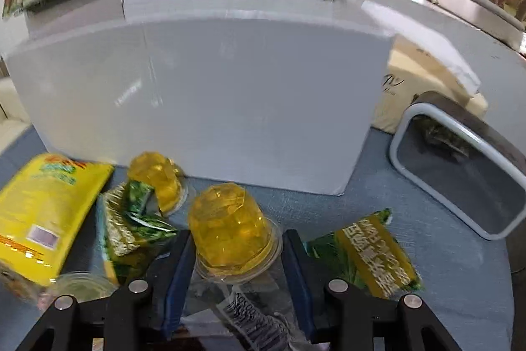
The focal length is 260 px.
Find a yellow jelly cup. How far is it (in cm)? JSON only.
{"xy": [234, 236], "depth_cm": 10.3}
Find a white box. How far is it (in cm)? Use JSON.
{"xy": [198, 103], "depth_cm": 14.3}
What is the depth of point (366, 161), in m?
0.20
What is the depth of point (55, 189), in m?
0.15
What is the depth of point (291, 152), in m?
0.16
